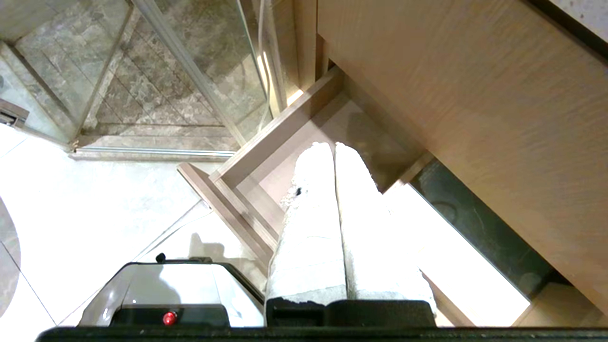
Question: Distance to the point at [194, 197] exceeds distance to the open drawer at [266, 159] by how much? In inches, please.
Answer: around 10.0 inches

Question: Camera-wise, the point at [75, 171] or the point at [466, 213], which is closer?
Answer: the point at [466, 213]

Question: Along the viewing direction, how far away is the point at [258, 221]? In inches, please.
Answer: around 25.0 inches

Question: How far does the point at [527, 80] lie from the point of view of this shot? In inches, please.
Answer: around 11.9 inches

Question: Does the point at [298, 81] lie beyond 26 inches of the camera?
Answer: yep

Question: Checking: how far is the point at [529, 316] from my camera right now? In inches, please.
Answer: around 26.8 inches

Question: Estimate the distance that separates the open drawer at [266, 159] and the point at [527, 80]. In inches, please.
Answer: around 22.6 inches

